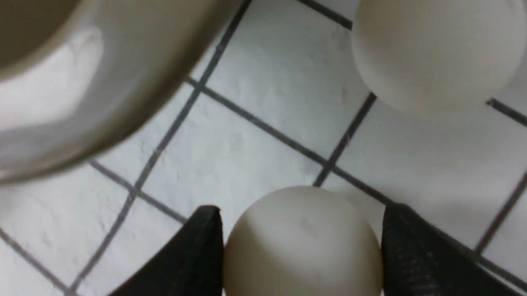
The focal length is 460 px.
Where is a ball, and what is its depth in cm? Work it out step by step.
Pixel: (302, 251)
Edges: (227, 241), (377, 241)
Size in the image = 377 − 227 = 150 px
Actual size ≈ 3.4 cm
Depth = focal length × actual size ÷ size in the image = 460 × 3.4 ÷ 150 = 10.4 cm
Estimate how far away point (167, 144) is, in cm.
14.3
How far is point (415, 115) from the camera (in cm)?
13.2
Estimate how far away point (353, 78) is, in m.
0.134
